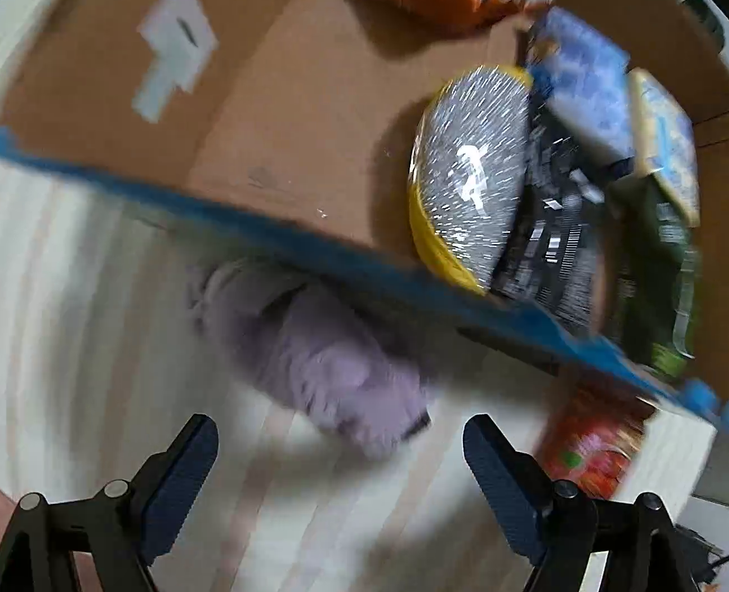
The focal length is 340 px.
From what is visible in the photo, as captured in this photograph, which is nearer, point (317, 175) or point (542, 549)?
point (542, 549)

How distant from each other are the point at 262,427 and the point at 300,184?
0.419 ft

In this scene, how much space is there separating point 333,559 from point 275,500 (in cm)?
6.5

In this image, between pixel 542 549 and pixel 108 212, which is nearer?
pixel 542 549

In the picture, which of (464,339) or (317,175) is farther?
(464,339)

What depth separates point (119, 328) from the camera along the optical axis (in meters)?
0.157

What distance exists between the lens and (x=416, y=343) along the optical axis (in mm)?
186

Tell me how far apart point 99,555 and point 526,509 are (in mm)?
94

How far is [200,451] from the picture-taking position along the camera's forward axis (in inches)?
3.43

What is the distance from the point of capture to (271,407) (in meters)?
0.172

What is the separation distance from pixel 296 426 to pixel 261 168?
134 mm

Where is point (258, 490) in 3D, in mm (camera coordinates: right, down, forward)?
(-61, 114, 170)

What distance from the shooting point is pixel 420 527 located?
18.9 cm

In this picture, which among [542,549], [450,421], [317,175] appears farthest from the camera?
[450,421]

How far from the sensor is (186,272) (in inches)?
6.47

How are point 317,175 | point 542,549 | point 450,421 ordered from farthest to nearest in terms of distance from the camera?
point 450,421, point 317,175, point 542,549

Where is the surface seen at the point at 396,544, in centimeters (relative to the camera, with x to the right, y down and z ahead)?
(2.5, 16.7, 18.6)

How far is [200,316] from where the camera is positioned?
165 mm

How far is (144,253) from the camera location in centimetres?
16.0

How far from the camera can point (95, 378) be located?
0.501 ft

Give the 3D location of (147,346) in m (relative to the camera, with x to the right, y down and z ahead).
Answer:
(-0.119, 0.026, 0.160)

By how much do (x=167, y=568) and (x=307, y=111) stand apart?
308 millimetres

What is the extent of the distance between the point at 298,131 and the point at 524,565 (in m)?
0.367
